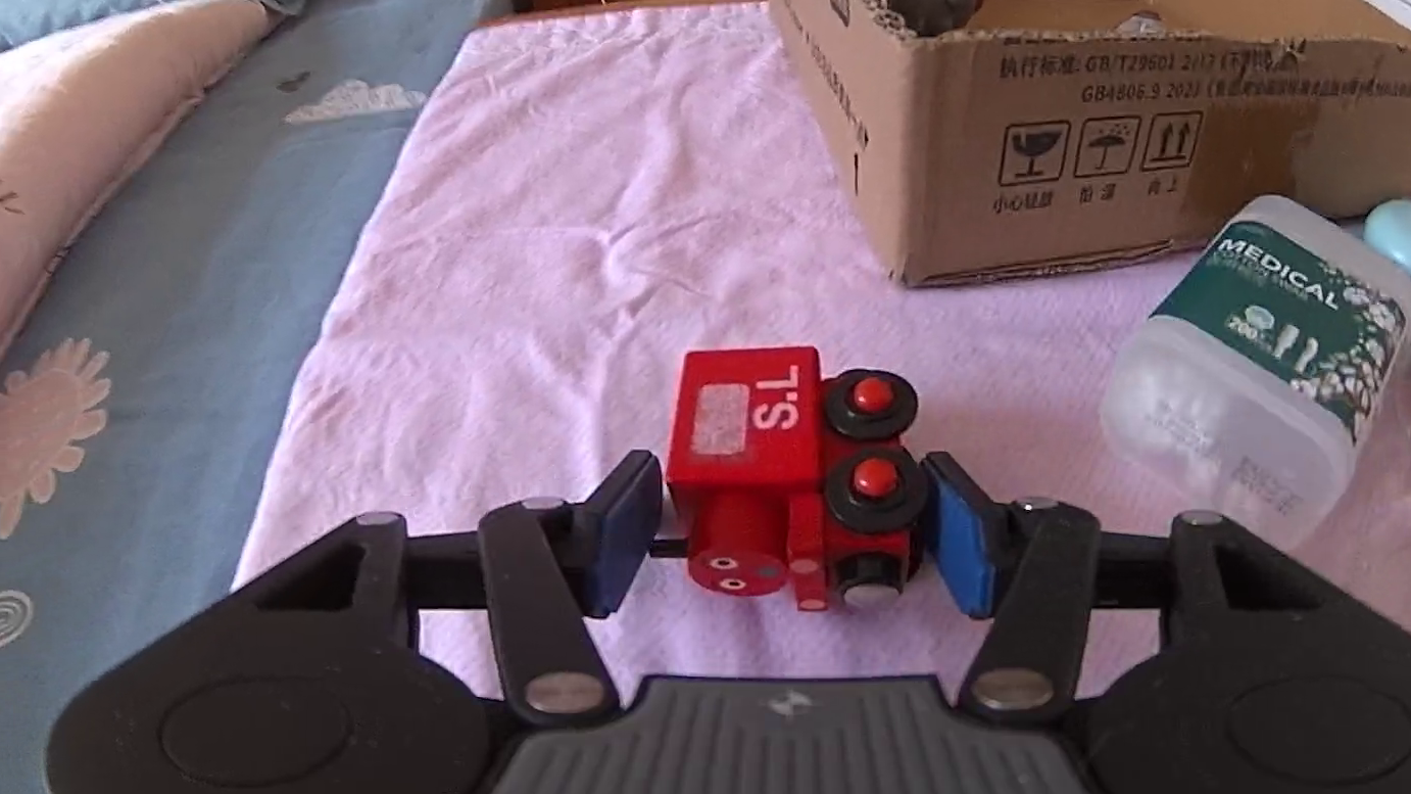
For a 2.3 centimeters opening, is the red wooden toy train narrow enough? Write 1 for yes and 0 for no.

0

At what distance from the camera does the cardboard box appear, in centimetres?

19.2 centimeters

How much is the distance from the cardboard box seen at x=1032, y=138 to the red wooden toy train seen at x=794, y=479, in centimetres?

11.5 centimeters

